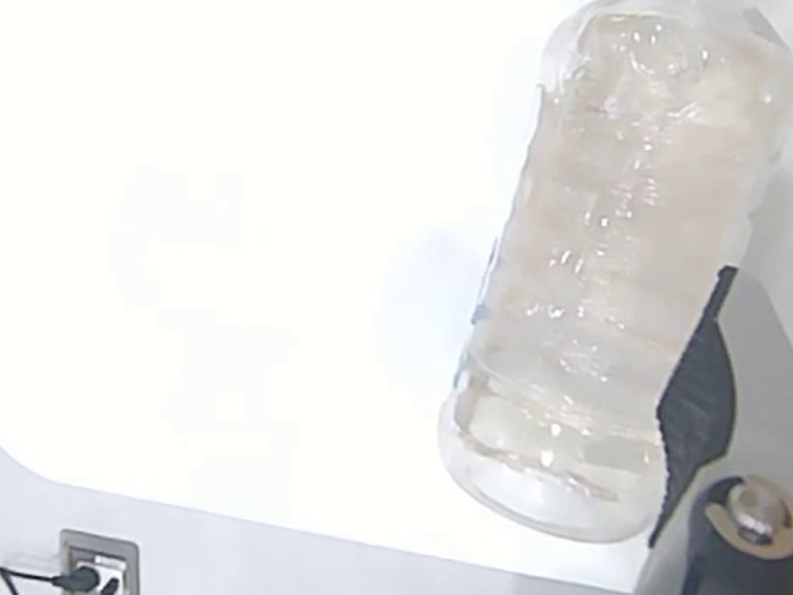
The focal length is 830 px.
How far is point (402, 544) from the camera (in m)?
0.295
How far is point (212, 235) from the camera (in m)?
0.306
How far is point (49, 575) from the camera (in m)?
1.078
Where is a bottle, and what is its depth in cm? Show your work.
Position in the image: (666, 85)
Edges: (528, 157), (747, 233)
Size in pixels = √((747 - 528)² + (233 - 157)²) = 232 px
True size ≈ 5.6 cm
Depth = focal length · true size / size in pixels = 830 · 5.6 / 232 = 20.0 cm
